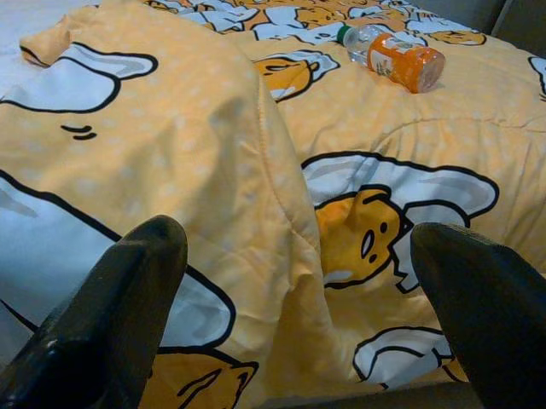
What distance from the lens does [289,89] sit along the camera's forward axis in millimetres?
416

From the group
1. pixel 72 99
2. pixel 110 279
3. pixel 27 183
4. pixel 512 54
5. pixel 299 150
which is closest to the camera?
pixel 110 279

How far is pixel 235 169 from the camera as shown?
285 millimetres

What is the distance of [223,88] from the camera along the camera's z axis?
1.040ft

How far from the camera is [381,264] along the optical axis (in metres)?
0.378

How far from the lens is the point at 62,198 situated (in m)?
0.210

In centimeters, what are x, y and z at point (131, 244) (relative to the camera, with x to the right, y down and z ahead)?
(-3.2, 0.9, 7.9)

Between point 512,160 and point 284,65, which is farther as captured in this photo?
point 284,65

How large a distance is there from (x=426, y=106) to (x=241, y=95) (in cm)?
24.3

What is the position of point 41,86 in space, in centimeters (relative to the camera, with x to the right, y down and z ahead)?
(-19.1, -9.7, 28.7)

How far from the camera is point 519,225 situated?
1.310 ft

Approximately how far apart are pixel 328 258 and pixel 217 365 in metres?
0.148

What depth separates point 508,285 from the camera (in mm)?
67

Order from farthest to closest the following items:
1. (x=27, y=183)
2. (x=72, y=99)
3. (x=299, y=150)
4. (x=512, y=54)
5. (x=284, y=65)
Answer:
(x=512, y=54)
(x=284, y=65)
(x=299, y=150)
(x=72, y=99)
(x=27, y=183)

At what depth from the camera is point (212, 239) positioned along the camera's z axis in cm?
25.7

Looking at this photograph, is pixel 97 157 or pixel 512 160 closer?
pixel 97 157

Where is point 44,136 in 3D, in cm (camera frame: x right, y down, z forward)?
(-15.6, -4.6, 23.8)

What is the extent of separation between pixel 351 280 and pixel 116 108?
27.8cm

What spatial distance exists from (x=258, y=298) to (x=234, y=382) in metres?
0.078

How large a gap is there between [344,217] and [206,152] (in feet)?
0.507

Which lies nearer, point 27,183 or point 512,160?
point 27,183

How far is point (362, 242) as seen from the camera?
0.366 meters

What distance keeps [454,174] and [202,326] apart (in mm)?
298
